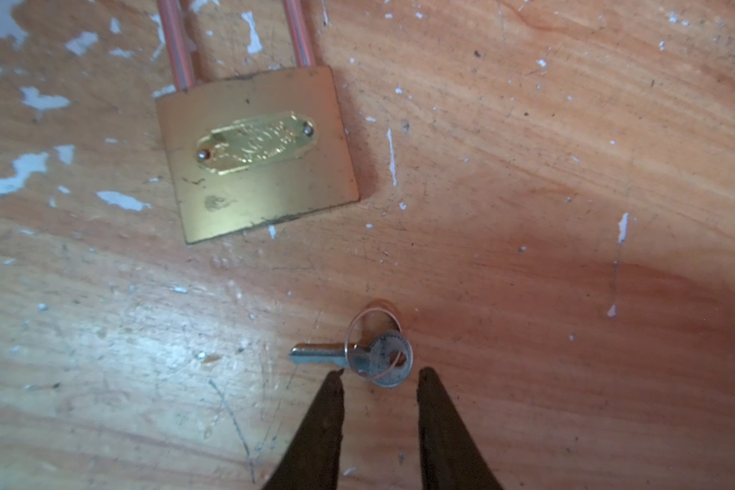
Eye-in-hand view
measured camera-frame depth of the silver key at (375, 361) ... 112 millimeters
